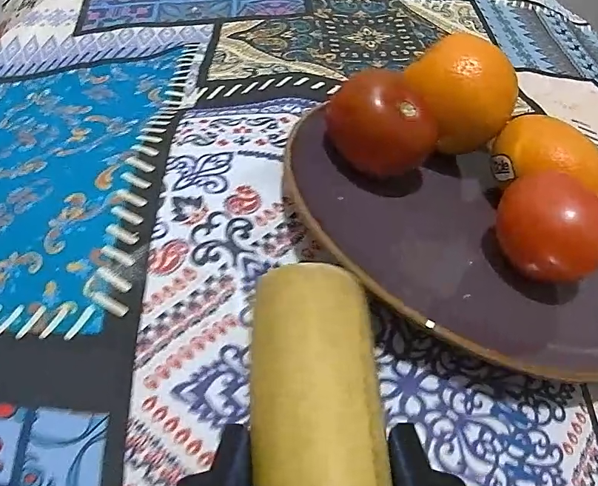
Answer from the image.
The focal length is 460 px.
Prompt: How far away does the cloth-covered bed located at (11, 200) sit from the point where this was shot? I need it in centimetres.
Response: 17.9 centimetres

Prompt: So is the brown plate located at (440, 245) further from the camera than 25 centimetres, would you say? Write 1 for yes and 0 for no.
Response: 0

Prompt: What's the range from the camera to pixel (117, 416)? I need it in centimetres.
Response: 12.2 centimetres

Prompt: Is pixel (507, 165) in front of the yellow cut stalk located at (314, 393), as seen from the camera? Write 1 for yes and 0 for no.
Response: 0

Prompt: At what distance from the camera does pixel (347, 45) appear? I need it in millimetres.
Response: 329 millimetres

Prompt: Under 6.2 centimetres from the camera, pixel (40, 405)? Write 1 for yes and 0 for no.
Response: 0

